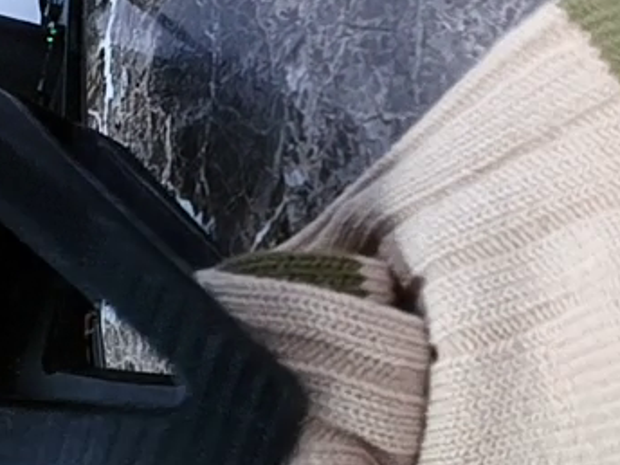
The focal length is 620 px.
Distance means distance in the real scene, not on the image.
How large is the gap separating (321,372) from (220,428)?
0.018 m

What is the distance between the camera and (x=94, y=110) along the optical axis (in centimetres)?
28.9

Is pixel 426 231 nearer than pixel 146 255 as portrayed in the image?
No

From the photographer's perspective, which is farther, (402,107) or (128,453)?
(402,107)

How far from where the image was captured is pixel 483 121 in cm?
8.9

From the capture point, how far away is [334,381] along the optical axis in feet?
0.279

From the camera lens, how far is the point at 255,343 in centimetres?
7.5

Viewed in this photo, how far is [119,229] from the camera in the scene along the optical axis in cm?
7.1

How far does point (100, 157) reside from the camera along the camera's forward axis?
11.9 centimetres

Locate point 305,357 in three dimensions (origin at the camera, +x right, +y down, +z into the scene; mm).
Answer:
(-1, 18, 86)

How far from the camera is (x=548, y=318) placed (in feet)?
0.258

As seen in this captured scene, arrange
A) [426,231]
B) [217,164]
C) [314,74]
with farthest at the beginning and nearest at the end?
1. [217,164]
2. [314,74]
3. [426,231]

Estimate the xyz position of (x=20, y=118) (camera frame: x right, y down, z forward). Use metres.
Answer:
(-0.037, -0.015, 0.073)

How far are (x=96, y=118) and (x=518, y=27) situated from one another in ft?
0.787

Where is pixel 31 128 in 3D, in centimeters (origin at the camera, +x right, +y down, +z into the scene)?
(-3.6, -1.3, 7.3)

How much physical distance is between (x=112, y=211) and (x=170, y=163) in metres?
0.126

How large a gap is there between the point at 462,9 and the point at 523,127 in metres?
0.030

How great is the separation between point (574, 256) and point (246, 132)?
0.328 feet

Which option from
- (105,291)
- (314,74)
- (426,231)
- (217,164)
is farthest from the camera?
(217,164)

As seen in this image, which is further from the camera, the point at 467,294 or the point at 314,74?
the point at 314,74

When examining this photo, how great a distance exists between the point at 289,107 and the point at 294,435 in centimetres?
8.4

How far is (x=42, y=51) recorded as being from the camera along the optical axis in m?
0.337

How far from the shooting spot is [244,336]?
0.244ft
